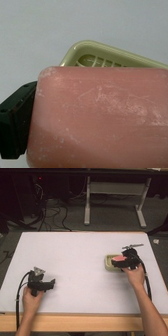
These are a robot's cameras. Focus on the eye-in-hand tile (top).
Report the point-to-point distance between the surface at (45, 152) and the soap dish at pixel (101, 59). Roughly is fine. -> 12 cm.
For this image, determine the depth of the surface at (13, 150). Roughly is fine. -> 7 cm.
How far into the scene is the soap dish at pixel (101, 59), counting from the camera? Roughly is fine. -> 16 cm.
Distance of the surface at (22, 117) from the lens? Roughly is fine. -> 7 cm.
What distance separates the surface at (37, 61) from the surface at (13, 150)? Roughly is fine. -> 14 cm.
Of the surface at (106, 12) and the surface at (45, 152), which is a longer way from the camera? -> The surface at (106, 12).
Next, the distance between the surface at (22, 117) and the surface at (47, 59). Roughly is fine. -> 13 cm.
